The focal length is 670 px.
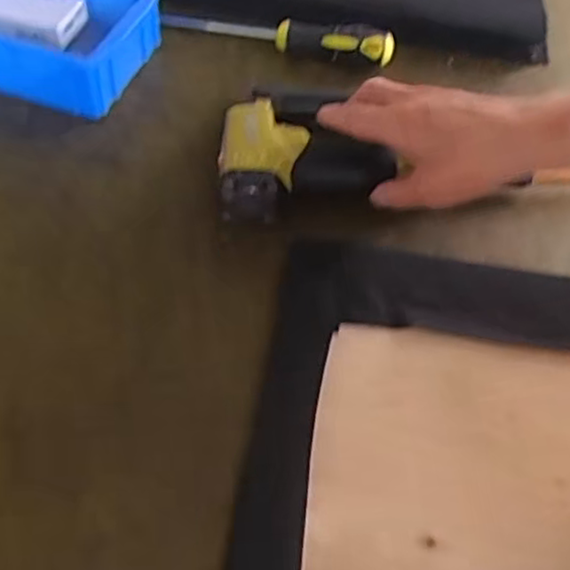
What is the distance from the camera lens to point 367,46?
2.001 feet

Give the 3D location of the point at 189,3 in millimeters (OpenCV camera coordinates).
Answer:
(-91, -268, 625)

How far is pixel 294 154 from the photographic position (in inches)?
20.29

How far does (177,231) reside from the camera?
0.498 metres

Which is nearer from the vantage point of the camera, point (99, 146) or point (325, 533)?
point (325, 533)

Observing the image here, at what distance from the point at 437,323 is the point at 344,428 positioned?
0.105 meters

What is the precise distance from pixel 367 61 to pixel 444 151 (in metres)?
0.226

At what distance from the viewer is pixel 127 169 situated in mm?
532

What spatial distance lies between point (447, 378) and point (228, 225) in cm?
19.7

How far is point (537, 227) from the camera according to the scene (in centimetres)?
53.0

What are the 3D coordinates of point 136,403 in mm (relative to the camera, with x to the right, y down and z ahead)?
(-93, 74, 422)

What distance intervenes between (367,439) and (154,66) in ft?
1.262

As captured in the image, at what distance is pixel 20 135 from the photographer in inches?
21.24

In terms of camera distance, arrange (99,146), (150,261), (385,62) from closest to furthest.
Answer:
(150,261) → (99,146) → (385,62)

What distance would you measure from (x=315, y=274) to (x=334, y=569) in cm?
19.6

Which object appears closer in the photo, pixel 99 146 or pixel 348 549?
pixel 348 549

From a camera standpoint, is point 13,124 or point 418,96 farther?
point 13,124

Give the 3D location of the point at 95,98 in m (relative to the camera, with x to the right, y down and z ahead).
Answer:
(-0.153, -0.150, 0.533)

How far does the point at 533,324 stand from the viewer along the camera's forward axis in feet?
1.513

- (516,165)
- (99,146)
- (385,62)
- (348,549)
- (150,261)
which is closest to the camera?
(348,549)

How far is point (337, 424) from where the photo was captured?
0.411 metres

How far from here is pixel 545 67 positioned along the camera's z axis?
658mm

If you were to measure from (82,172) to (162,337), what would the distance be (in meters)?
0.165
